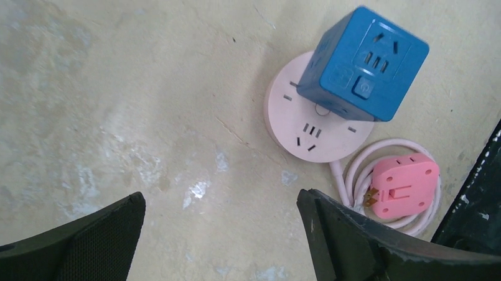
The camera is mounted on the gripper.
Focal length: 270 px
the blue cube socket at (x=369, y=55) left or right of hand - Right.
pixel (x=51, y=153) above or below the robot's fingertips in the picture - Above.
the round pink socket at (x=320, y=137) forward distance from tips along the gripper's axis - 9 cm.
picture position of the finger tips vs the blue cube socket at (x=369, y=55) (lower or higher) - Lower.
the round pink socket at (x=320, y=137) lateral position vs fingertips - 8 cm right.
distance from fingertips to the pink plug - 19 cm.
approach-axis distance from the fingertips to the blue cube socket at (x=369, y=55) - 8 cm.
